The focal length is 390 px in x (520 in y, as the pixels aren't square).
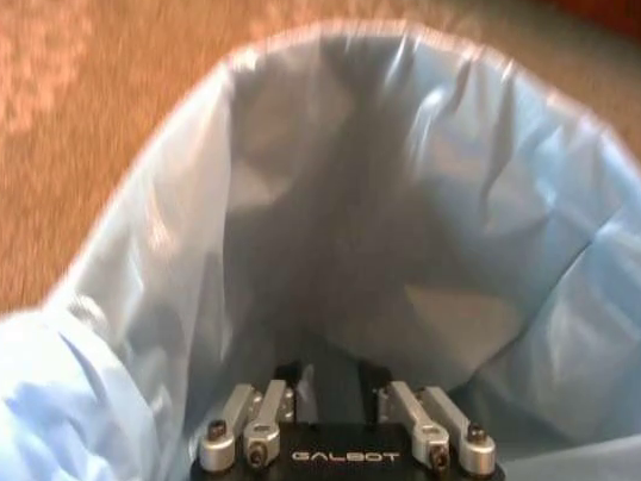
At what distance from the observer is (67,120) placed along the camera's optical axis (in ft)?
1.392

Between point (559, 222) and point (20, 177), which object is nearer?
point (559, 222)

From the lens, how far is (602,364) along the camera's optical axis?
17.1 centimetres

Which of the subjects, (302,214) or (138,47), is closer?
(302,214)

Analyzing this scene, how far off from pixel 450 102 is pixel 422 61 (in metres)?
0.018

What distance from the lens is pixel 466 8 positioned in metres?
0.626

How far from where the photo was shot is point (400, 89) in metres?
0.169

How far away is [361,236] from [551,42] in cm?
60.5

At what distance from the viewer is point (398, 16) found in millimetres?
591

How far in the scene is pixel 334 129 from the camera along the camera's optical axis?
172 millimetres

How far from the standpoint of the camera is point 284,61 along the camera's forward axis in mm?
152

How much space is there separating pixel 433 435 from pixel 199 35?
0.497m

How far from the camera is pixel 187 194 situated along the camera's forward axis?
12.9 cm

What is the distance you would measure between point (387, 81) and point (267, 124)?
5.4 centimetres

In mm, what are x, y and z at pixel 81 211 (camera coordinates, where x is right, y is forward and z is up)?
(-243, 389, 22)

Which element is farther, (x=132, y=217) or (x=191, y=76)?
(x=191, y=76)

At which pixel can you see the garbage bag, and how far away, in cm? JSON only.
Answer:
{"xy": [404, 199], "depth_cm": 18.9}

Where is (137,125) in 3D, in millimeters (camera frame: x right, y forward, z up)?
(-208, 438, 98)
